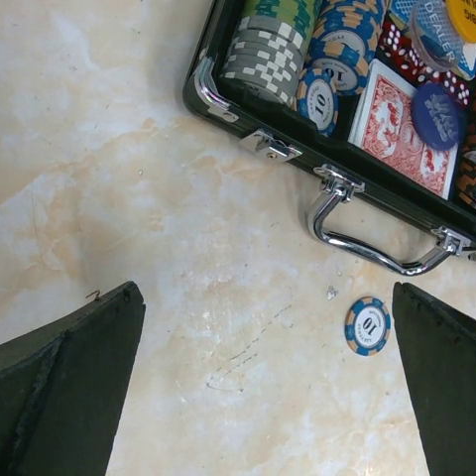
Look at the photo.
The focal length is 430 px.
From the hand's current position, the chip at (369, 319) is to the right.
The forward offset of the chip at (369, 319) from the gripper's fingertips along the gripper's pointing direction is 6.5 cm.
